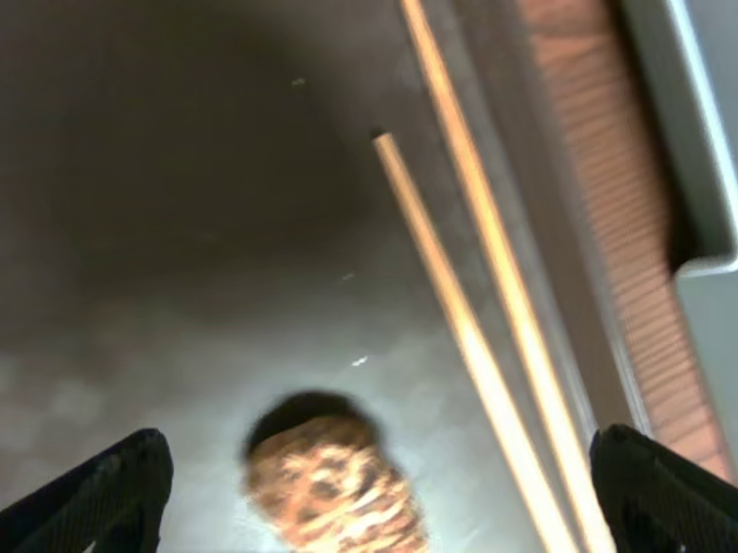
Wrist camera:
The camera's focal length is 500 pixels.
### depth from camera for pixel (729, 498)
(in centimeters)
about 6.4 cm

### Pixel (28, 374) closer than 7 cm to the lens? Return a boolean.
false

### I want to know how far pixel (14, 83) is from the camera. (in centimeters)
about 14.2 cm

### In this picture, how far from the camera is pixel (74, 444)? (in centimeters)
about 14.6 cm

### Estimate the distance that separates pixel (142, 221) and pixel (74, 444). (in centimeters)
about 6.7 cm

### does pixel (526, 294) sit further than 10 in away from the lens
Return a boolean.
false

